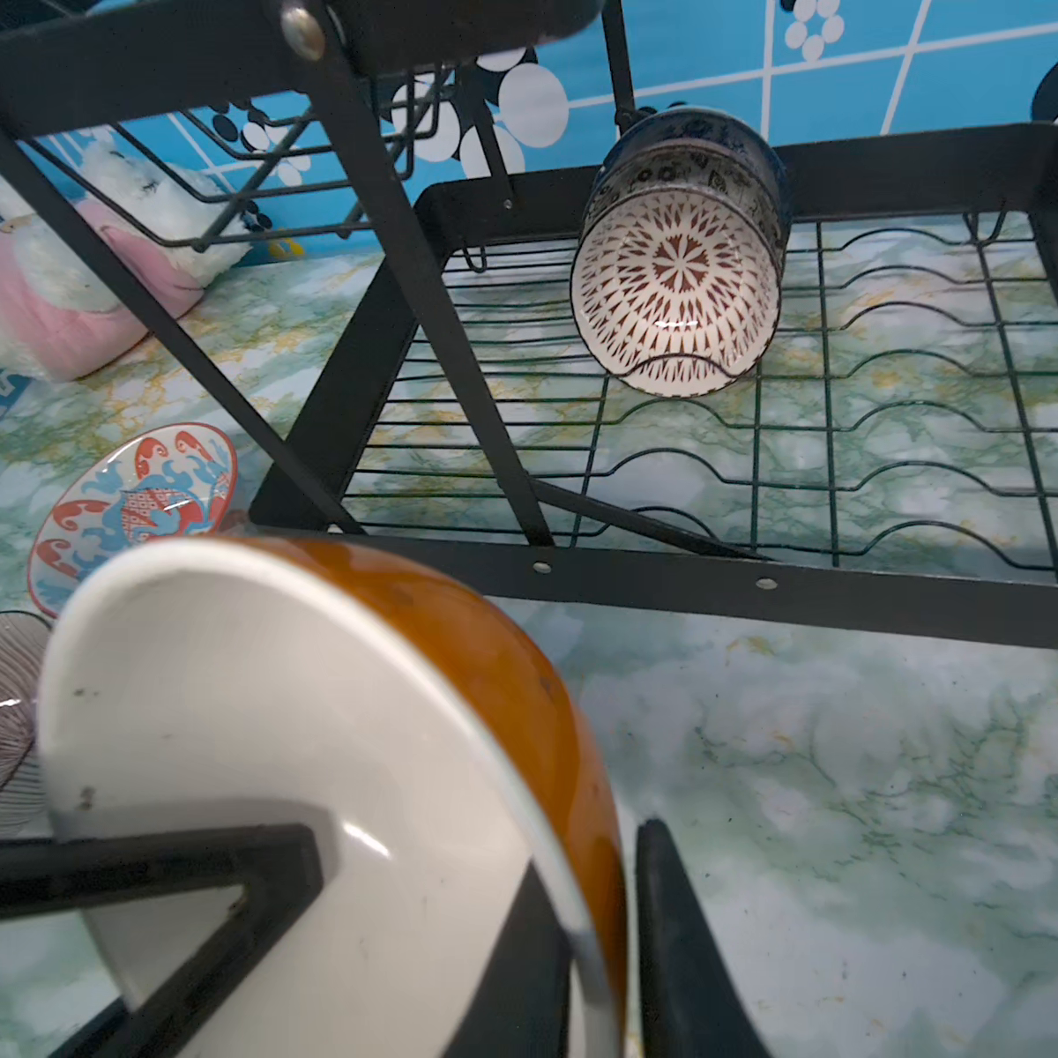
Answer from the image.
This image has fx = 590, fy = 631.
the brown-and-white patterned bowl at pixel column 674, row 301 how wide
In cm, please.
around 11.1 centimetres
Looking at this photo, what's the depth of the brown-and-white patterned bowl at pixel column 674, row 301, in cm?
around 34.2 centimetres
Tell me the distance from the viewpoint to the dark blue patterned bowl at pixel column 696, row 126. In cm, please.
around 31.4 centimetres
